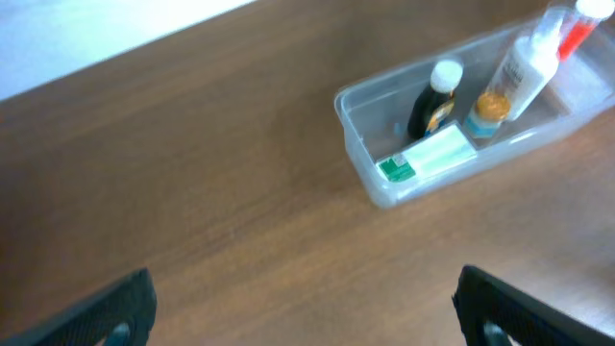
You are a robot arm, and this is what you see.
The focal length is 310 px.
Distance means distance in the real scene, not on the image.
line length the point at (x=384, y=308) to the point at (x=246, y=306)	0.160 m
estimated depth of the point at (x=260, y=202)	0.419 m
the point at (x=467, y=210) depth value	0.387 m
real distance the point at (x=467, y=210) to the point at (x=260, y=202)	0.264 m
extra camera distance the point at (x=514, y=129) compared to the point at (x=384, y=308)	0.073 m
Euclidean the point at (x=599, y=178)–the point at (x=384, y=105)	0.284 m
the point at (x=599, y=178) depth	0.387 m
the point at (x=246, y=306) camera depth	0.366 m
